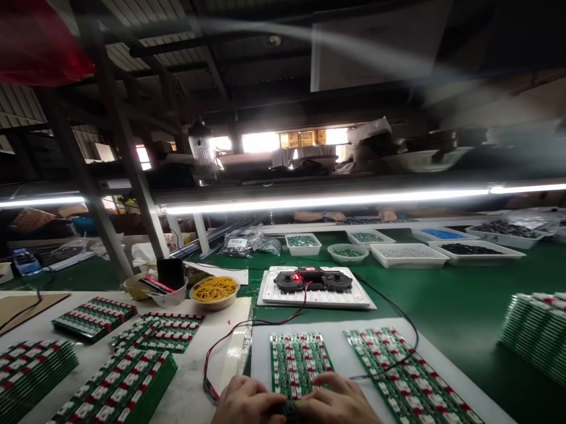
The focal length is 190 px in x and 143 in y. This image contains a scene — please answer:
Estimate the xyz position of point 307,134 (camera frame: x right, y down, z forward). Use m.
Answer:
(0.955, -4.152, 7.832)

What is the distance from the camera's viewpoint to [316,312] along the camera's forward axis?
1.566ft

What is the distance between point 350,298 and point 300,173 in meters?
0.470

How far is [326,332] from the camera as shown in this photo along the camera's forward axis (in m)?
0.408

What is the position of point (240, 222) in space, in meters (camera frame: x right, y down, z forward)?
(-0.261, 0.084, 1.096)

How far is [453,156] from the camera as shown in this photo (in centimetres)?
48.2

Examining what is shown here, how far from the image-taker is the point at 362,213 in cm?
150.4

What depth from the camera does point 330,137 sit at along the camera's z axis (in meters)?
7.855

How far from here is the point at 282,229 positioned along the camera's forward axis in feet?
3.888

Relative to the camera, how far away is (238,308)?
0.494 m

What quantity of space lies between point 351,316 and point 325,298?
0.077 metres

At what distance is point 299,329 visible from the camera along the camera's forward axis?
416mm

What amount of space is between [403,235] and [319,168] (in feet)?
2.379

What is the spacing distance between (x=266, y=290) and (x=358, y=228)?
713 millimetres

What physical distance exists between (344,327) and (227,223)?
85.8 centimetres

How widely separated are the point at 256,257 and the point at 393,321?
538mm

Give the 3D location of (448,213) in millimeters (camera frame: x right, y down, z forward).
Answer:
(1156, 13, 1491)

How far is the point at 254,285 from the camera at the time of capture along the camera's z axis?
60.5 centimetres
